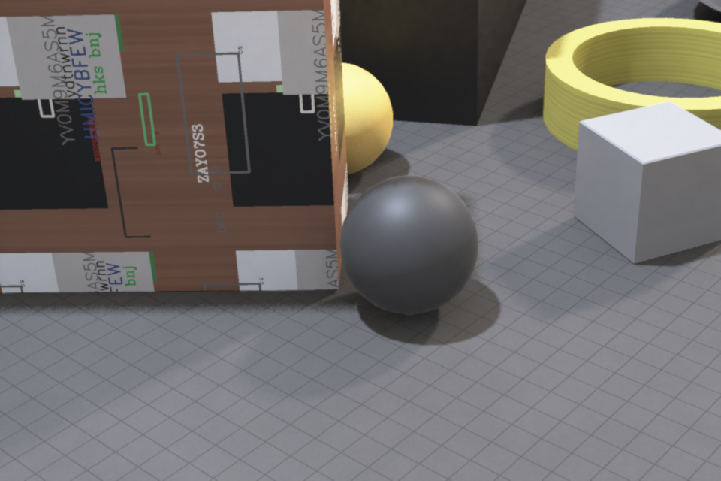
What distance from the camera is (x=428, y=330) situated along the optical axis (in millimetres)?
332

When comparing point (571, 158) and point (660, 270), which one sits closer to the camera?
point (660, 270)

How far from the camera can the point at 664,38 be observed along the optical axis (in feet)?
1.57

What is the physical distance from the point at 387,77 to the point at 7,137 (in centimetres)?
16.9

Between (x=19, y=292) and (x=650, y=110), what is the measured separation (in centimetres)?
20.7

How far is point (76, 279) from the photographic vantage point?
0.35 meters

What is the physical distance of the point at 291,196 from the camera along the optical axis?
33.7 cm

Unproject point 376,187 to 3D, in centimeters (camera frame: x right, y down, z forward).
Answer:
(0.5, -1.5, 32.8)

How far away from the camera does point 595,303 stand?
1.120 ft

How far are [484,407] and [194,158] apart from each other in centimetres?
10.8

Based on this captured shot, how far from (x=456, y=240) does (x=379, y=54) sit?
150mm

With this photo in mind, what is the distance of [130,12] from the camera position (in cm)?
31.1

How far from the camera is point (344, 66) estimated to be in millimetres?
406

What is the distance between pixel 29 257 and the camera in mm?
350

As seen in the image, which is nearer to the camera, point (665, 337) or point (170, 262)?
point (665, 337)

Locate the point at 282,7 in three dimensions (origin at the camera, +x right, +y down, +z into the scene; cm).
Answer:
(-2.1, -6.2, 30.9)

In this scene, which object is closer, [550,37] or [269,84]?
[269,84]
